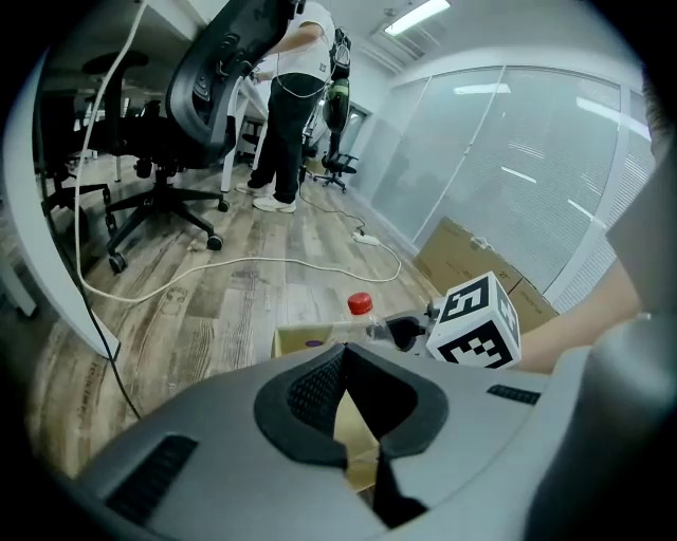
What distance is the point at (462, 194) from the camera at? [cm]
About 113.3 centimeters from the camera.
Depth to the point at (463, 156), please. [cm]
Around 108.1 centimeters.
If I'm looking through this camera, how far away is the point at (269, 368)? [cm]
Looks like 6.6 centimeters.
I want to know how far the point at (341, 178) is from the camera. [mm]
Estimated at 2962 millimeters.
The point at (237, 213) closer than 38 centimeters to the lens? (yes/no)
No.
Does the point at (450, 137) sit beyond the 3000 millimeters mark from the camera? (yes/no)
No.
